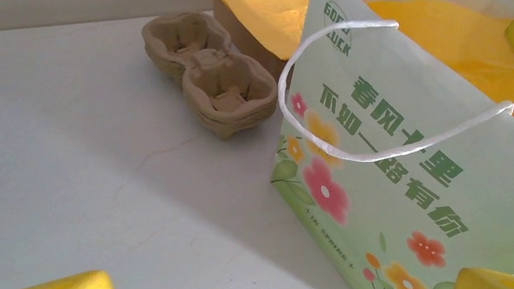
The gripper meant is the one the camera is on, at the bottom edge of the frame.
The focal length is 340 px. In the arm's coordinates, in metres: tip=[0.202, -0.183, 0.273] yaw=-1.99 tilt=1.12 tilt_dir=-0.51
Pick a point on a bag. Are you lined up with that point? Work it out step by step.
Bag: at (437, 187)
Spot straight below the gripper: below the image
Error right in the image ≈ 0.106 m
Error up in the image ≈ 0.083 m
Image right, in the arm's axes = (cos(yaw), sin(yaw)) = (cos(-1.99), sin(-1.99)) = (-0.407, -0.913)
Image up, in the arm's axes = (-sin(yaw), cos(yaw)) = (0.913, -0.407)
Move = error right · image right + error up · image up = 0.106 · (-0.407, -0.913) + 0.083 · (0.913, -0.407) = (0.033, -0.131) m
Goal = tip + move = (0.202, -0.183) + (0.033, -0.131) = (0.235, -0.314) m
Length of the move = √(0.033² + (-0.131)²) = 0.135 m
Lined up (within 0.02 m)? 0.135 ≥ 0.02, so no
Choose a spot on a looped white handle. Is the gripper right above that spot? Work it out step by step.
Looped white handle: at (506, 105)
Spot straight below the gripper: below the image
Error right in the image ≈ 0.103 m
Error up in the image ≈ 0.084 m
Image right, in the arm's axes = (cos(yaw), sin(yaw)) = (cos(-1.99), sin(-1.99)) = (-0.407, -0.913)
Image up, in the arm's axes = (-sin(yaw), cos(yaw)) = (0.913, -0.407)
Move = error right · image right + error up · image up = 0.103 · (-0.407, -0.913) + 0.084 · (0.913, -0.407) = (0.035, -0.128) m
Goal = tip + move = (0.202, -0.183) + (0.035, -0.128) = (0.237, -0.311) m
Length of the move = √(0.035² + (-0.128)²) = 0.133 m
Lined up (within 0.02 m)? 0.133 ≥ 0.02, so no
